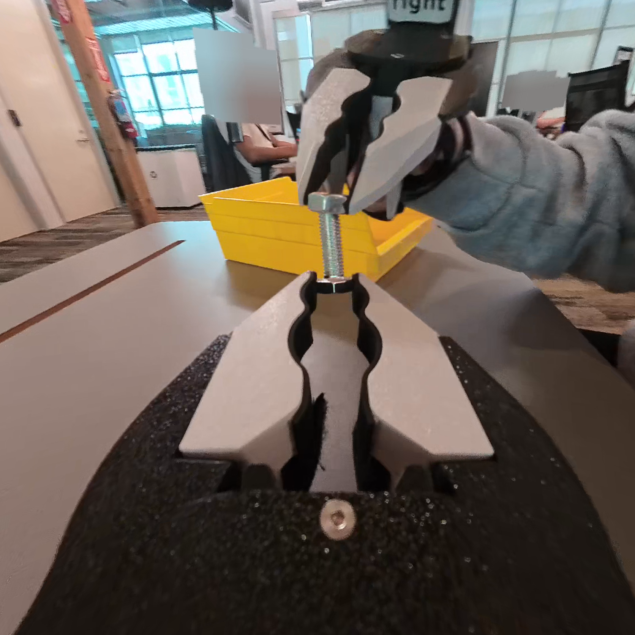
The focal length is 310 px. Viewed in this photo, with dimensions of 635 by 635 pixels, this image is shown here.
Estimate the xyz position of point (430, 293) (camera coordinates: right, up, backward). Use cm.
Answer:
(13.8, 3.1, -36.4)

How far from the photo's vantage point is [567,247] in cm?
24.9

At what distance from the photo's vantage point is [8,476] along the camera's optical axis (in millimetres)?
206

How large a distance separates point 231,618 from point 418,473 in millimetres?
37

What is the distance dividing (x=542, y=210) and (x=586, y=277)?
0.095 metres

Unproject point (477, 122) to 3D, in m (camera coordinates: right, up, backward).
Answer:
(0.125, 0.152, -0.225)

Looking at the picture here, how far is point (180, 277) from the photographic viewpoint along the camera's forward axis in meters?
0.466

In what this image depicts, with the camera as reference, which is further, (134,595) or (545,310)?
(545,310)

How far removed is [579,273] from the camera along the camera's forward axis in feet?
0.904

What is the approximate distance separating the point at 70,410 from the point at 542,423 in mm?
344

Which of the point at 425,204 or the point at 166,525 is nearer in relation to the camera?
the point at 166,525

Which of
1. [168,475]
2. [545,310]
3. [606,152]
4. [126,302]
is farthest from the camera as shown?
[126,302]

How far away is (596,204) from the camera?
0.233 m

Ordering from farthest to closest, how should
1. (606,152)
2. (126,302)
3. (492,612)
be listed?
1. (126,302)
2. (606,152)
3. (492,612)

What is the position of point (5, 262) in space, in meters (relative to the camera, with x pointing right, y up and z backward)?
(-2.659, 0.486, -2.769)

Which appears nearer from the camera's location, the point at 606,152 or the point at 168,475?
the point at 168,475

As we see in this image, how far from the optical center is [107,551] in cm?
5.3

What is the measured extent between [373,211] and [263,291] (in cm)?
20.6

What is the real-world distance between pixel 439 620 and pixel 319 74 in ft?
0.719

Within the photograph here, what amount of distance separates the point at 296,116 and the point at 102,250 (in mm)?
3196

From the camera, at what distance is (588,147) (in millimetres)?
234

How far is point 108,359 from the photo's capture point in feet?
0.996

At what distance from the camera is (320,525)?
5.1 cm
